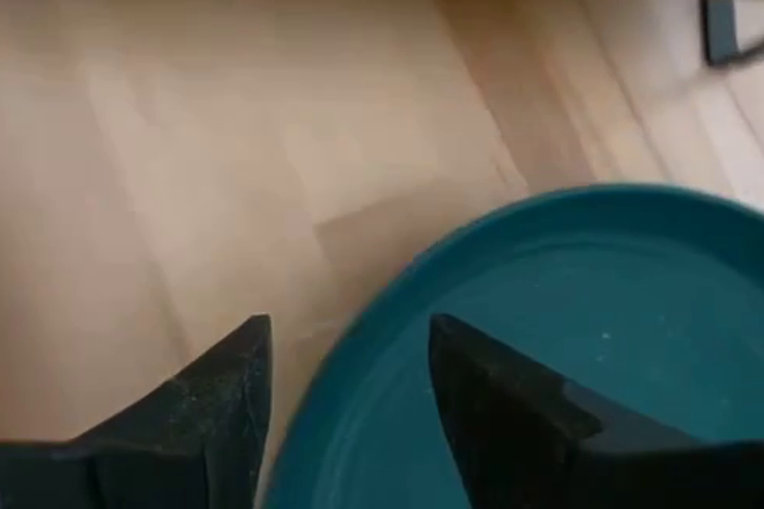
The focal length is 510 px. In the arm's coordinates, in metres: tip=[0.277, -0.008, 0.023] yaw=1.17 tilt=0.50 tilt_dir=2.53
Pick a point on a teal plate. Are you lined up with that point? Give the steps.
Teal plate: pixel (564, 352)
Going straight down, the gripper lands at: (342, 328)
Offset right in the picture ~ 0.066 m
Offset up in the picture ~ -0.008 m
Picture right, in the arm's axes = (cos(yaw), sin(yaw)) = (cos(1.17), sin(1.17)) = (0.390, 0.921)
Picture up, in the arm's axes = (-sin(yaw), cos(yaw)) = (-0.921, 0.390)
Move = offset right * picture right + offset up * picture up = 0.066 * (0.390, 0.921) + (-0.008) * (-0.921, 0.390) = (0.033, 0.058) m
Target = tip + move = (0.277, -0.008) + (0.033, 0.058) = (0.310, 0.050) m
Length of the move = sqrt(0.033**2 + 0.058**2) = 0.067 m
Lined up (within 0.02 m)? 0.067 >= 0.02, so no
